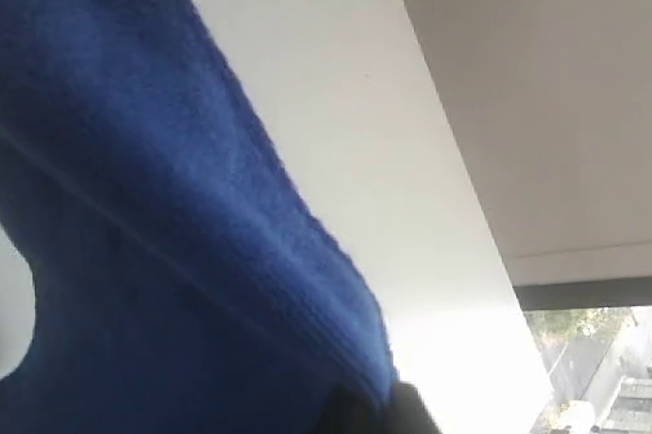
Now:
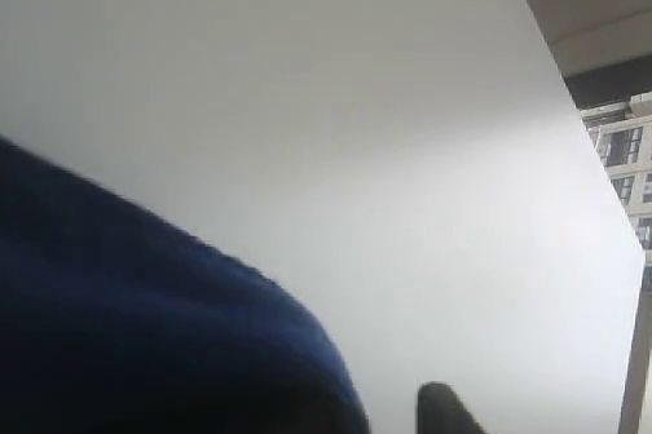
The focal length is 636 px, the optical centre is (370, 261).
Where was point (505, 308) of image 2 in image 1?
[408, 350]
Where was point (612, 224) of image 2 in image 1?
[514, 347]
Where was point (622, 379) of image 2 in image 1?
out of view
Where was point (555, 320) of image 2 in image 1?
[446, 378]
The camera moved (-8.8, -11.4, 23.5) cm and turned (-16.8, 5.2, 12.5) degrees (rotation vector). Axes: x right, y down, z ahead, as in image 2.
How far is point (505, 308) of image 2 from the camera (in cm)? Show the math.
In image 1: (408, 350)
Lens distortion: small
With the camera's turn undone = (408, 350) rotated by (16.8, -5.2, -12.5) degrees = (348, 159)
Disparity in x = 348 - 505 = -157 px
Pixels from centre = 348 - 370 = -22 px
Depth = (focal length × move right - pixels from centre × move ahead) / disparity = (636 × (-8.8) - (-22) × 23.5) / (-157) = (-5596.8 - (-517)) / (-157) = -5079.8 / (-157) = 32.4 cm
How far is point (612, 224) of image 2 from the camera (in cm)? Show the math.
In image 1: (514, 347)
Lens distortion: small
With the camera's turn undone = (514, 347) rotated by (16.8, -5.2, -12.5) degrees = (450, 134)
Disparity in x = 450 - 612 = -162 px
Pixels from centre = 450 - 370 = 80 px
Depth = (focal length × move right - pixels from centre × move ahead) / disparity = (636 × (-8.8) - 80 × 23.5) / (-162) = (-5596.8 - 1880) / (-162) = -7476.8 / (-162) = 46.2 cm
